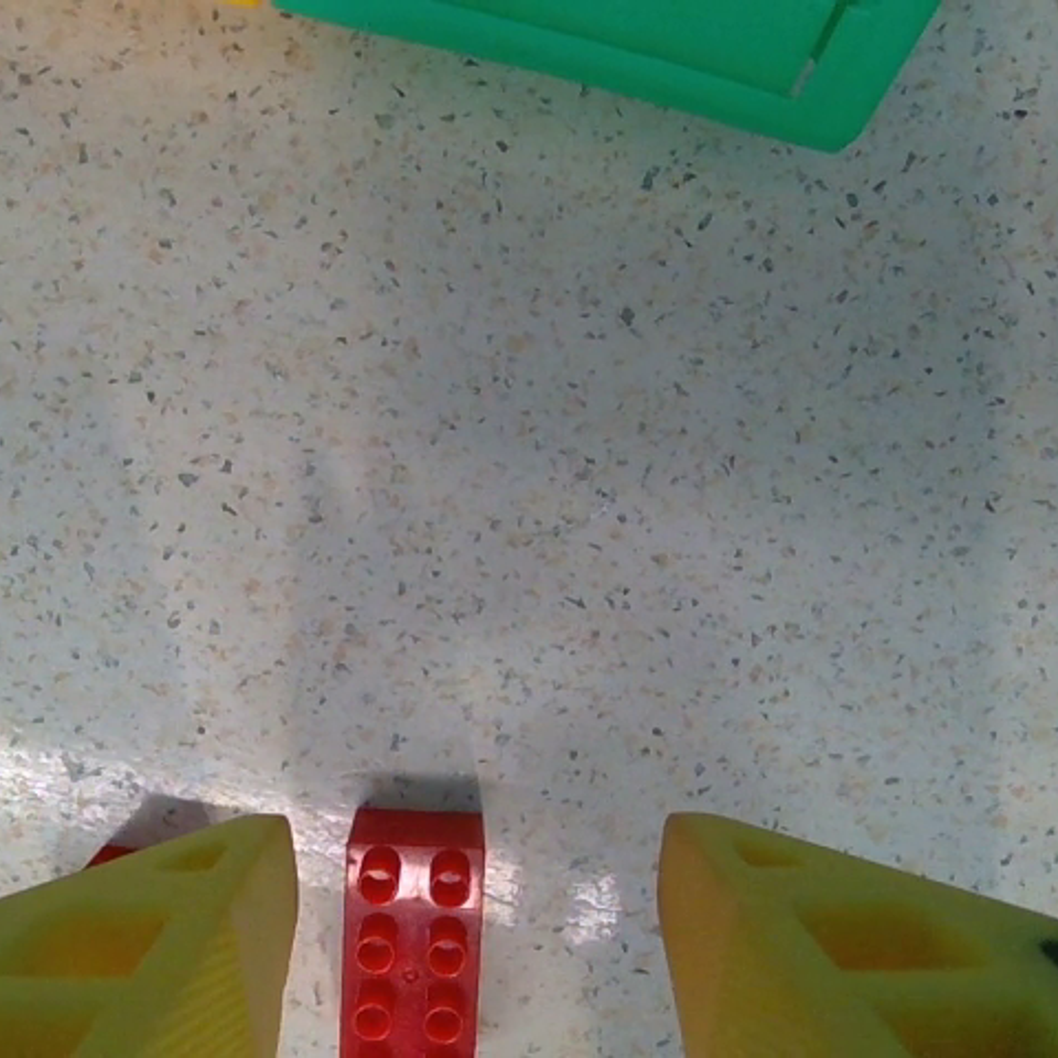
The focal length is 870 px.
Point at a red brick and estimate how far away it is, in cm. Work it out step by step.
Pixel: (419, 929)
Opposite edges: (344, 928), (479, 934)
Apparent size = √((479 - 344)² + (934 - 928)²) = 135 px
Physical size ≈ 3.1 cm
Depth = focal length × physical size / apparent size = 870 × 3.1 / 135 = 20.0 cm
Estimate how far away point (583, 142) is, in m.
0.198
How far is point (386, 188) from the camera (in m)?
0.199
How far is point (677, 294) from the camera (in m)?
0.202
